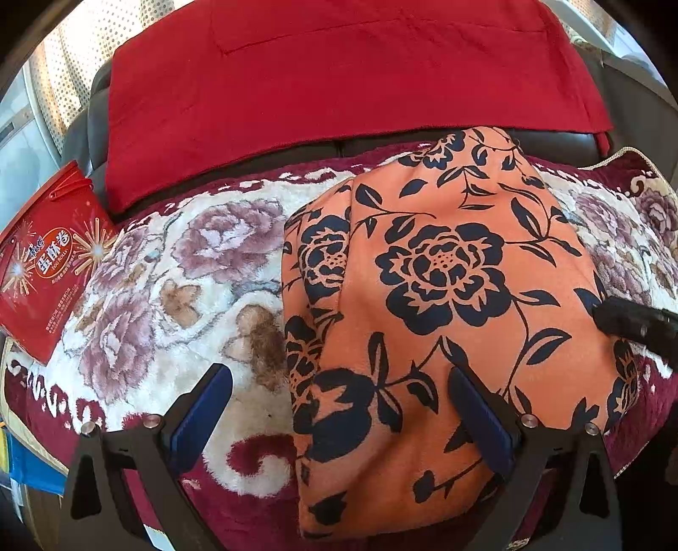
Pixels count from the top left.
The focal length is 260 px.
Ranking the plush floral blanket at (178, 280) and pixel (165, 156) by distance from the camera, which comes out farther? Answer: The farther one is pixel (165, 156).
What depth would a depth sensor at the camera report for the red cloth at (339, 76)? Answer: About 14 inches.
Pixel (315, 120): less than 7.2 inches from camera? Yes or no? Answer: No.
